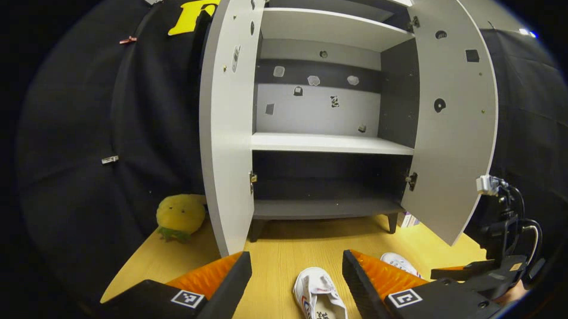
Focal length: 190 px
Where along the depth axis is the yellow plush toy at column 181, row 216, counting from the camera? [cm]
47.8 centimetres.

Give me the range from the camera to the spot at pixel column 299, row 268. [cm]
40.6 centimetres.

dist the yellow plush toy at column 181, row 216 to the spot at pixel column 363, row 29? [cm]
87.9 centimetres.

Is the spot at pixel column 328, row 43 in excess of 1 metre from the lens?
No.

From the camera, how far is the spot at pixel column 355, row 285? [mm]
98 millimetres.

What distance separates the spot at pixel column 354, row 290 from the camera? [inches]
3.8 inches.

